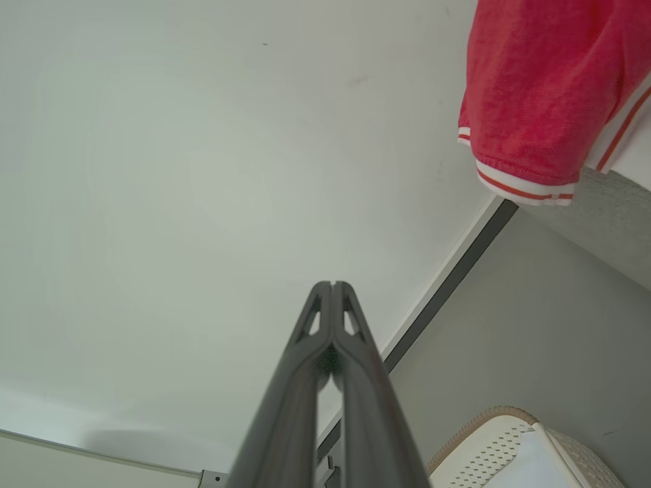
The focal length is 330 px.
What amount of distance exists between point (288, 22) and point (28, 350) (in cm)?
94.7

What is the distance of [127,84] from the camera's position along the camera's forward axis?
57.2cm

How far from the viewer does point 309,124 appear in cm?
61.6

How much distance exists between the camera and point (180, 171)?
2.096ft

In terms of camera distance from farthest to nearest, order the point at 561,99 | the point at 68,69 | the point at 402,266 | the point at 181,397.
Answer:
1. the point at 181,397
2. the point at 402,266
3. the point at 68,69
4. the point at 561,99

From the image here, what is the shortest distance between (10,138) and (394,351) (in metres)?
0.912

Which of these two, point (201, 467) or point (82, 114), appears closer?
point (82, 114)

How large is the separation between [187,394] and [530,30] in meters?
1.026

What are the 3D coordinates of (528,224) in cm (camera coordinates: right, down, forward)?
(41.6, -4.2, 67.0)

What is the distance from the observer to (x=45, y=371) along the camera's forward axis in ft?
2.741

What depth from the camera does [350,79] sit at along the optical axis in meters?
0.588

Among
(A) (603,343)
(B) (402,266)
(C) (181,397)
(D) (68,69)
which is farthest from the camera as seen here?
(C) (181,397)

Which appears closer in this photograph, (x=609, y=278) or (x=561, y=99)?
(x=561, y=99)

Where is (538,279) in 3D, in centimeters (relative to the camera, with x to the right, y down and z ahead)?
(39.6, 6.6, 59.9)

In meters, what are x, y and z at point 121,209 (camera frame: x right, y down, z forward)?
(-0.399, -0.068, 0.663)

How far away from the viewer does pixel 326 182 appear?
665 millimetres

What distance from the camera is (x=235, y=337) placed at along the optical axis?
82.2cm

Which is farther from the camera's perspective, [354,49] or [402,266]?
[402,266]

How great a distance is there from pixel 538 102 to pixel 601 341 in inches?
17.79

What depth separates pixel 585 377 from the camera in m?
0.455

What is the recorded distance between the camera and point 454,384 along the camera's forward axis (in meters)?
0.682

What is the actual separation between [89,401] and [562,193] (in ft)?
3.815

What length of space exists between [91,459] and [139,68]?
89.9 centimetres
